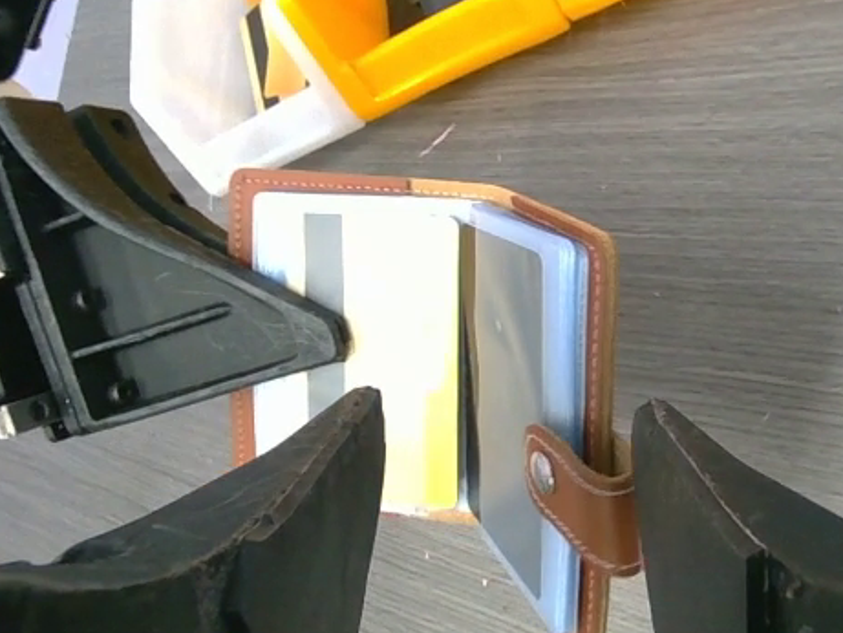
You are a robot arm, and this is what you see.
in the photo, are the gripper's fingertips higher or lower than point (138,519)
Higher.
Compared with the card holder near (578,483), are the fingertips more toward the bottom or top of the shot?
Top.
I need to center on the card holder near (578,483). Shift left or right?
Right.
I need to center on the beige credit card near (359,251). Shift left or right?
Left.
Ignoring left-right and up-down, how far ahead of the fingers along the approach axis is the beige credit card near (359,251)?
0.078 meters.
